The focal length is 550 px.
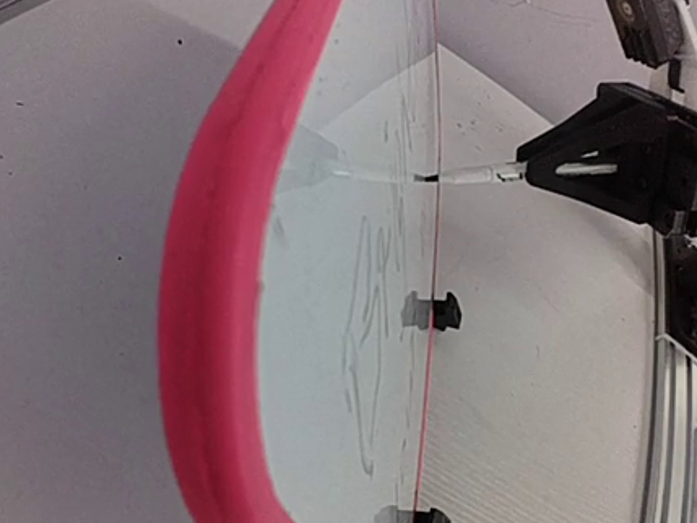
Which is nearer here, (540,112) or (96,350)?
(96,350)

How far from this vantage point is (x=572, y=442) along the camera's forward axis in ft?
1.31

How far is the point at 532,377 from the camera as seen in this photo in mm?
419

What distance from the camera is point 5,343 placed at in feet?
0.88

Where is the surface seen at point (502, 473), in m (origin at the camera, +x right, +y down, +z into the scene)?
(0.109, 0.147, 0.357)

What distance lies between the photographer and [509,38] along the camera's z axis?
674 millimetres

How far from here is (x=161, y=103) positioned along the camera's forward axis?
0.42m

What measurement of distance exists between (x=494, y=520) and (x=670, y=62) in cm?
30.6

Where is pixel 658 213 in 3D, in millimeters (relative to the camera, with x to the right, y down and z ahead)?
(174, -28, 277)

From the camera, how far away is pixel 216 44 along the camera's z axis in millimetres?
496

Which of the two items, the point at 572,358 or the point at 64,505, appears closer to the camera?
the point at 64,505

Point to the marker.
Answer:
(476, 172)

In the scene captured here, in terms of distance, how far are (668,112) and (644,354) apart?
0.33 metres

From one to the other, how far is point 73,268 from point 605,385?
0.44 metres

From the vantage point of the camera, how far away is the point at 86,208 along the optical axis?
339 millimetres

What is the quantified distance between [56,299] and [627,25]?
35.9 centimetres

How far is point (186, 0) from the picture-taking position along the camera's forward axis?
0.52 meters

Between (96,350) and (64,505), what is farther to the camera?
(96,350)
